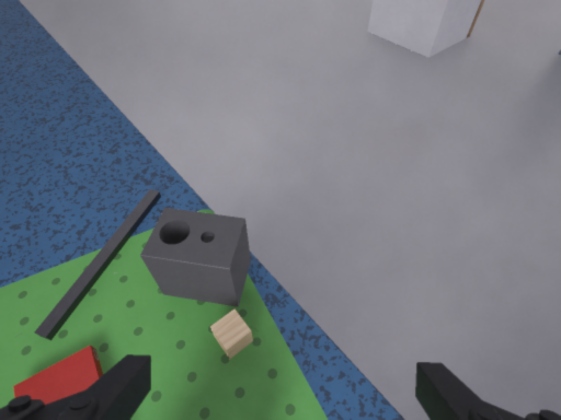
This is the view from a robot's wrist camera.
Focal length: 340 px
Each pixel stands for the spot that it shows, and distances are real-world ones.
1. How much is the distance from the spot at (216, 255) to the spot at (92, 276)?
5.8 in
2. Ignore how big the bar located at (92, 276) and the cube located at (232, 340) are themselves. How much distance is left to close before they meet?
5.4 in
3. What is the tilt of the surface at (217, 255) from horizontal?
0°
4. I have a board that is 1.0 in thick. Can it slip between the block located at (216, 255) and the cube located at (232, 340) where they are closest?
Nope
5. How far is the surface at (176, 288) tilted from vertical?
0°
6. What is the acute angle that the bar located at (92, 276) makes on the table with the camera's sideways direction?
71°
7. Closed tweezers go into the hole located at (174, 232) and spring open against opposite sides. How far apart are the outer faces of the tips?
1.0 in
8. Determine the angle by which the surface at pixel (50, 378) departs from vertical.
90°
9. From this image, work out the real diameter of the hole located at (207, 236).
0.5 in
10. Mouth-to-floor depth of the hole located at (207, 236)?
0.3 in
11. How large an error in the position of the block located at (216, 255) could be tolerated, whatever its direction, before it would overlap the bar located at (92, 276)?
2.5 in
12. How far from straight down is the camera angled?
40°
